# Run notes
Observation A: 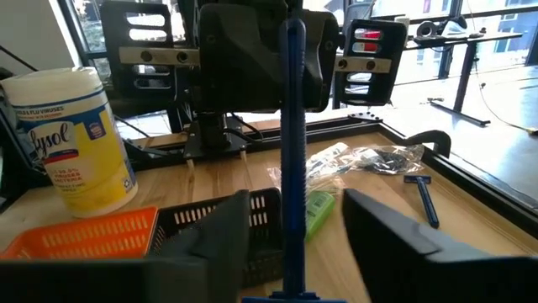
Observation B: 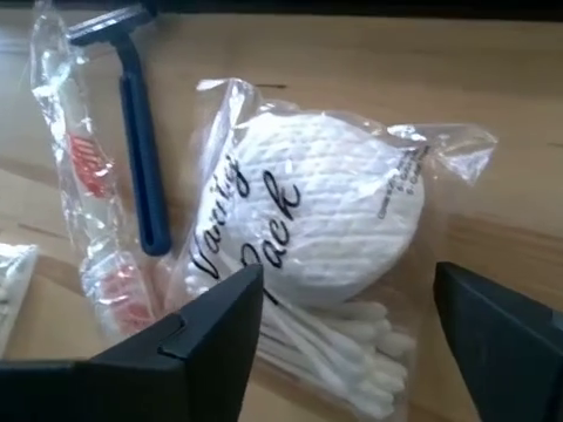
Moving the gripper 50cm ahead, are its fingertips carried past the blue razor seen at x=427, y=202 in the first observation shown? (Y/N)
Y
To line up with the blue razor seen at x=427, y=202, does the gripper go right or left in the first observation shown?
right
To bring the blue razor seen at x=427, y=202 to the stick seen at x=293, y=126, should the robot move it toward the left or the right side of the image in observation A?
left
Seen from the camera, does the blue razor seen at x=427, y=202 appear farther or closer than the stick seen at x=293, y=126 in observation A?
farther
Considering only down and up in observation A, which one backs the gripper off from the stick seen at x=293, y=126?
down
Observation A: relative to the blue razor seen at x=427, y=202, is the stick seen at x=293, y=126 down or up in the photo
up
